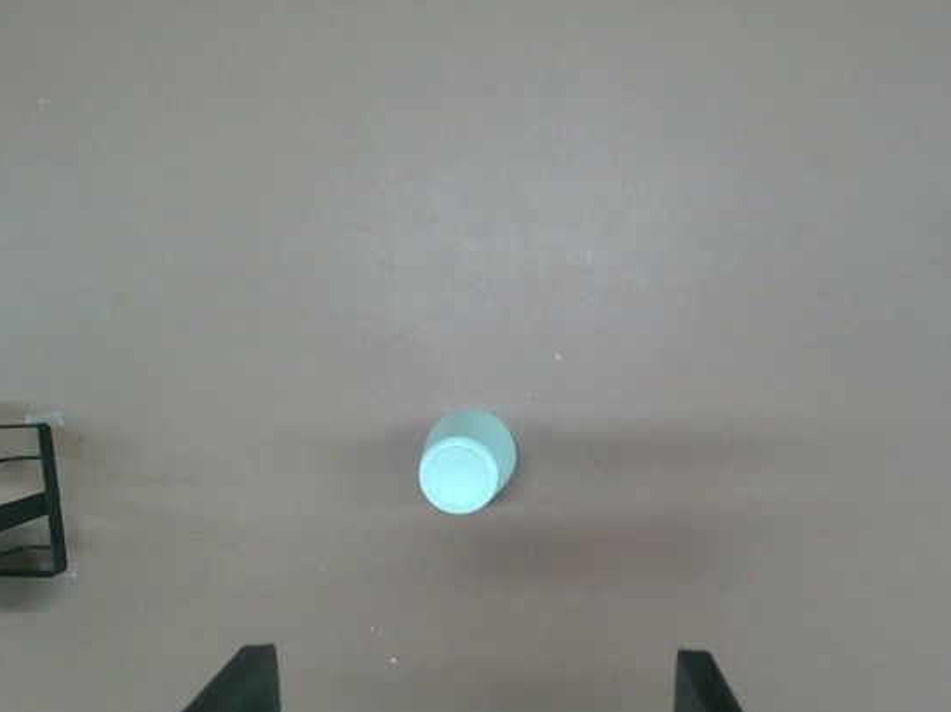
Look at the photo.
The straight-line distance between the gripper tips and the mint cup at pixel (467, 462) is 0.311 m.
